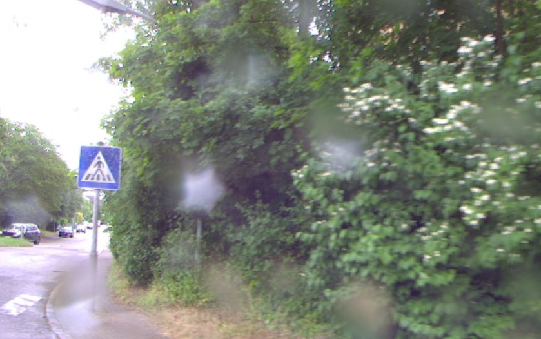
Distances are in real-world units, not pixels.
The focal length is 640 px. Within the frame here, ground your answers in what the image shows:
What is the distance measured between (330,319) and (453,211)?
118 inches

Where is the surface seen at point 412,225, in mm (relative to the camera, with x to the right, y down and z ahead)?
(1554, 586, 6893)

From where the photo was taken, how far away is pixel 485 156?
6226mm

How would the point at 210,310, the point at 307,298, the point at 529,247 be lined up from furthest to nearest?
the point at 210,310, the point at 307,298, the point at 529,247

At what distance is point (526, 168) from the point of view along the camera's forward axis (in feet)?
18.7

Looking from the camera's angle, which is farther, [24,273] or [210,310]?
[24,273]

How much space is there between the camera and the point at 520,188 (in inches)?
232

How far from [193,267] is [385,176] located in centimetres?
661

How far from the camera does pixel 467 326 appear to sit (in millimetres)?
6742

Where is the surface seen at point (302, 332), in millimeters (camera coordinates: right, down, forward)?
(465, 2280, 9115)

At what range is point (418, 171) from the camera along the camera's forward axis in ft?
21.9

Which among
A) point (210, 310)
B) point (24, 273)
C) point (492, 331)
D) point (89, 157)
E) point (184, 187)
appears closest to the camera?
point (492, 331)

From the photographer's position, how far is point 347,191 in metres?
7.77

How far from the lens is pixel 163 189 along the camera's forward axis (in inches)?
551

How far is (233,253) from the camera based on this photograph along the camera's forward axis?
39.1 ft

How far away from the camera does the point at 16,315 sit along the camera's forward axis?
11425 millimetres

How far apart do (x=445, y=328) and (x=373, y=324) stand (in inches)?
40.7

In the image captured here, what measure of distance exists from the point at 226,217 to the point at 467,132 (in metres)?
7.28

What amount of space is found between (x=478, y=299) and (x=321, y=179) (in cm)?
239

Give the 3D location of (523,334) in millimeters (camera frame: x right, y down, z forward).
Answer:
(2667, 1651, 6442)

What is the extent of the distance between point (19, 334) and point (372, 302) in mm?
5517

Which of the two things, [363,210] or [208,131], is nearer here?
[363,210]
